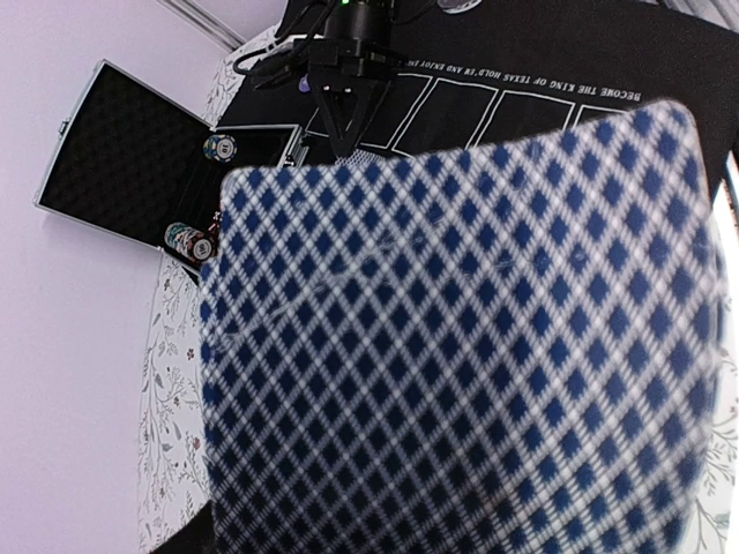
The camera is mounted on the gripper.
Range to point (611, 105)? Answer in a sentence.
The depth of point (611, 105) is 9.7 inches.
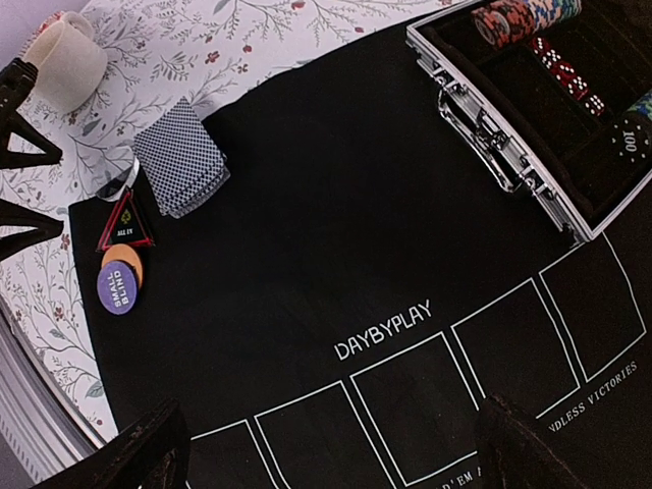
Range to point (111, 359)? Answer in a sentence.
The depth of point (111, 359) is 9.8 inches.
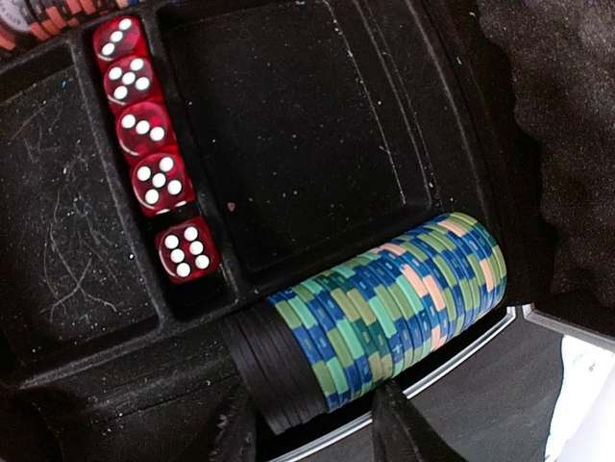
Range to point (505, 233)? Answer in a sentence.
The depth of point (505, 233) is 3.9 inches.
